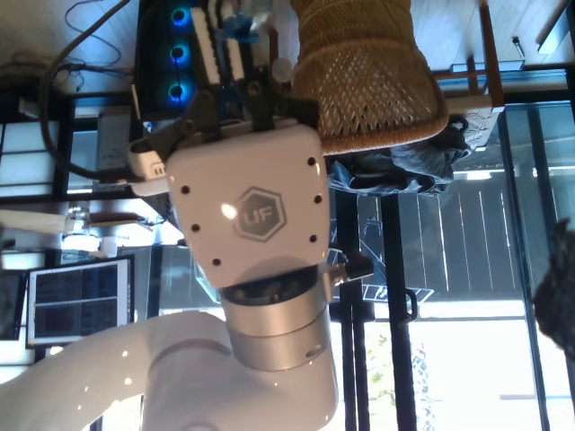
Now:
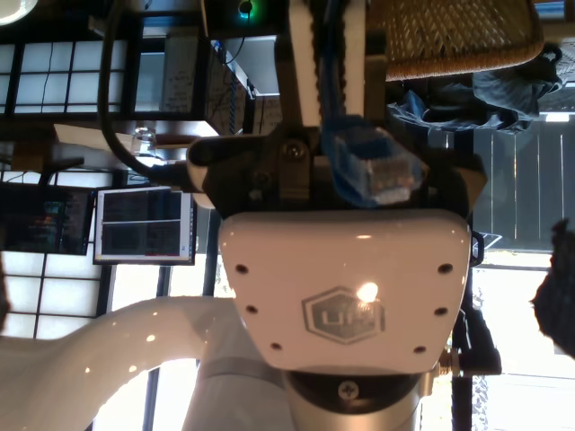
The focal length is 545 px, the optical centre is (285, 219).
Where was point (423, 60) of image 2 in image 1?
[342, 138]
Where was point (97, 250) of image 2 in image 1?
[30, 334]
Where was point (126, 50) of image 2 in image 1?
[58, 131]
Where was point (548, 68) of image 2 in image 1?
[457, 137]
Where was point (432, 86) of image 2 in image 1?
[355, 157]
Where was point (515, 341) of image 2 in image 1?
[456, 393]
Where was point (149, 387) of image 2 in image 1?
out of view
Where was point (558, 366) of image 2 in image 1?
[498, 415]
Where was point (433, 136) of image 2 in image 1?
[361, 201]
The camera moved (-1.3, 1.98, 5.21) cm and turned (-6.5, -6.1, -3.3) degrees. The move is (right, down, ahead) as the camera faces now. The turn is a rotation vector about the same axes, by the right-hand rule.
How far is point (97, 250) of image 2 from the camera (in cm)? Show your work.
Match in image 1: (30, 334)
Lens distortion: small
With the camera's turn undone = (30, 334) rotated by (6.5, 6.1, 3.3) degrees = (97, 255)
Shift in y = 255 - 250 = 5 px, too small to triangulate
Depth by eye ≈ 225.0 cm
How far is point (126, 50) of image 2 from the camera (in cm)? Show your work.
Match in image 1: (58, 131)
Lens distortion: small
With the camera's turn undone = (58, 131) rotated by (6.5, 6.1, 3.3) degrees = (126, 59)
Shift in y = 59 - 50 = 9 px, too small to triangulate
Depth by eye ≈ 250.5 cm
